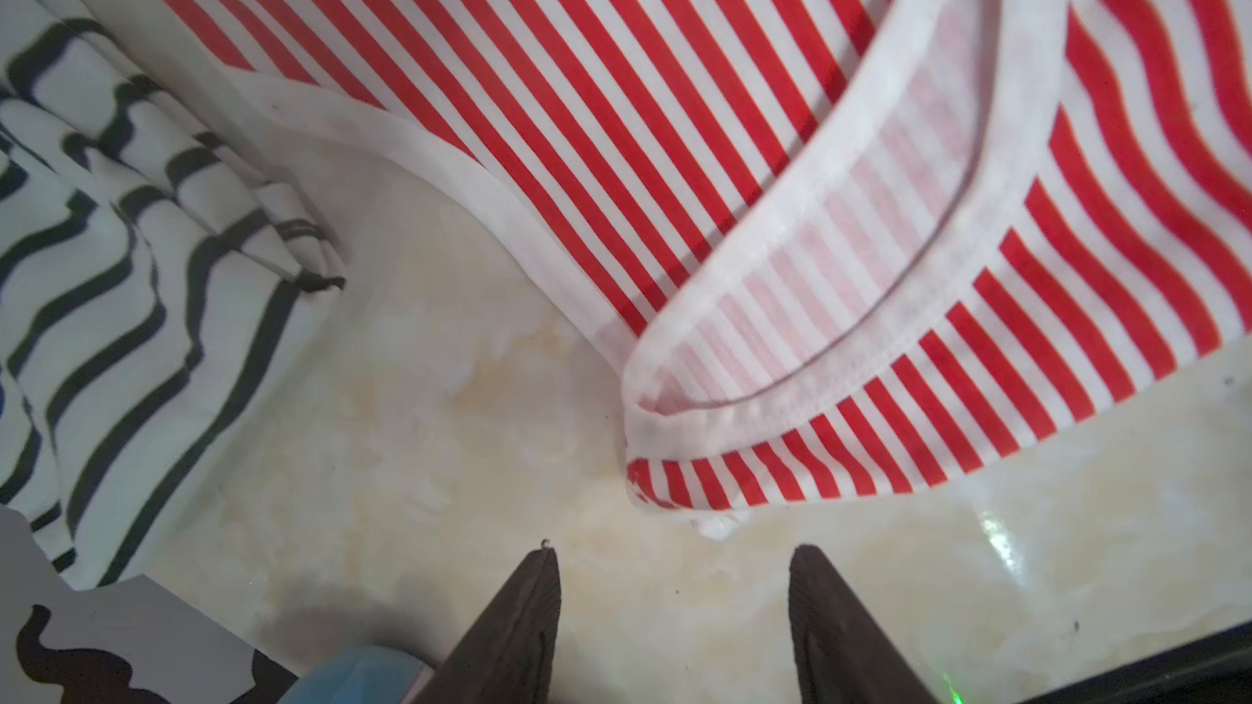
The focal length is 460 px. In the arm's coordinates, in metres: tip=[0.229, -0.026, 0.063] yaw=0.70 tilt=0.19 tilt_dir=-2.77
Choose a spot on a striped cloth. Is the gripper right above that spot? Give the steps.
Striped cloth: at (170, 279)
Going straight down, the gripper lands at: (692, 421)
Gap right in the image ≈ -0.134 m
Gap up in the image ≈ 0.045 m
Image right, in the arm's axes = (cos(yaw), sin(yaw)) = (cos(0.70), sin(0.70)) = (0.765, 0.644)
Image up, in the arm's axes = (-sin(yaw), cos(yaw)) = (-0.644, 0.765)
Move = gap right × image right + gap up × image up = -0.134 × (0.765, 0.644) + 0.045 × (-0.644, 0.765) = (-0.131, -0.052) m
Target = tip + move = (0.229, -0.026) + (-0.131, -0.052) = (0.098, -0.078) m
Distance to move = √((-0.131)² + (-0.052)²) = 0.141 m
Lined up (within 0.02 m)? 0.141 ≥ 0.02, so no
